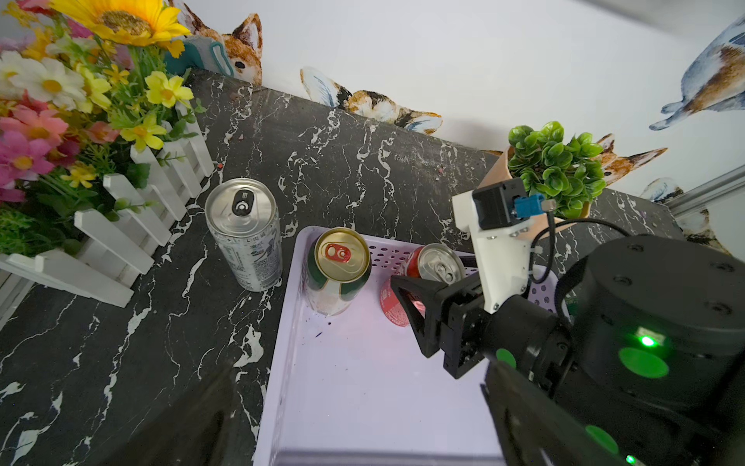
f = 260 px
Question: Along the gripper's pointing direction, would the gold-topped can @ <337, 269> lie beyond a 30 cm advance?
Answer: Nope

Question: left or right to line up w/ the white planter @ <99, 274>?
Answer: left

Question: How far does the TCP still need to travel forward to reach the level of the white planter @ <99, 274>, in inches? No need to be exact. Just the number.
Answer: 5

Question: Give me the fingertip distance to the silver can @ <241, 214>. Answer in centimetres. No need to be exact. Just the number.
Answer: 17

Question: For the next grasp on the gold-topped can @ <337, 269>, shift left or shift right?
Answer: left

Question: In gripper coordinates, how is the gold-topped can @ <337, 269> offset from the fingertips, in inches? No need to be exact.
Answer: left by 1; down by 2; forward by 6

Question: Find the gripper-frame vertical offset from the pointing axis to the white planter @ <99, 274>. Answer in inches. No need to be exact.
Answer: down by 2

